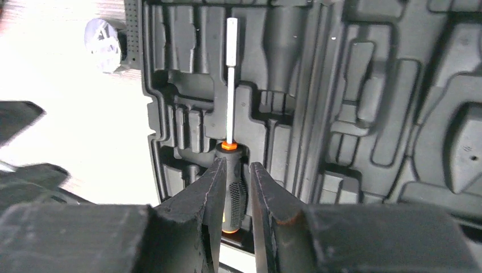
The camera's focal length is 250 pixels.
The approach depth from the fingertips to the screwdriver at (228,150) is about 4.5 cm.
Measured sideways from the fingers, the position of the screwdriver at (228,150) is 0.9 cm to the left.
